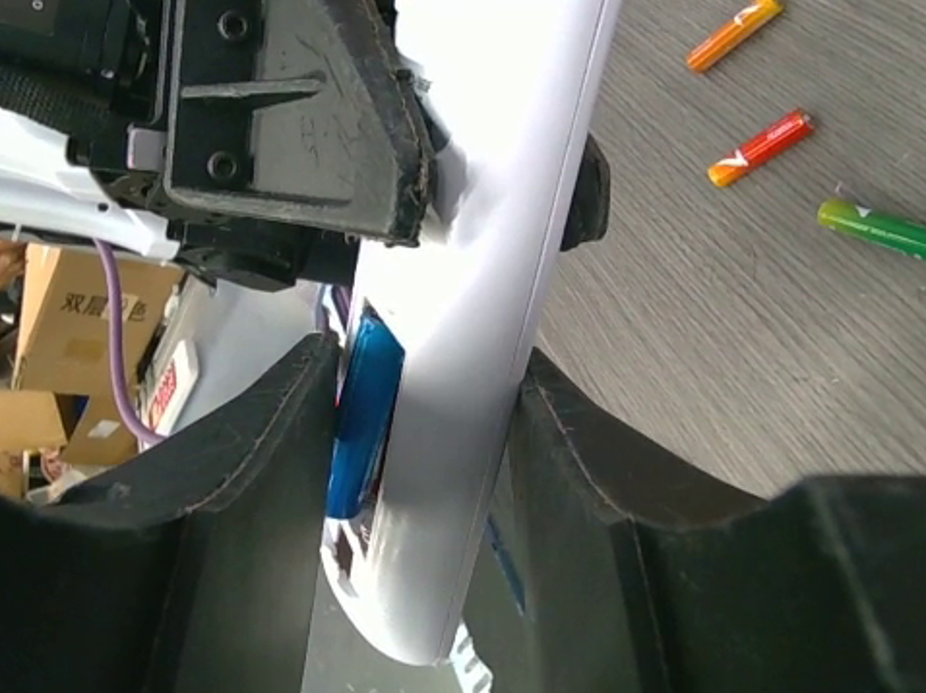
[request] How much reach is still needed along the approach axis to get level with the green battery seen at <903, 235>?
[reply] around 3.2 inches
[request] Should the end effector go left or right so it's aligned with the green battery seen at <903, 235>?
[reply] right
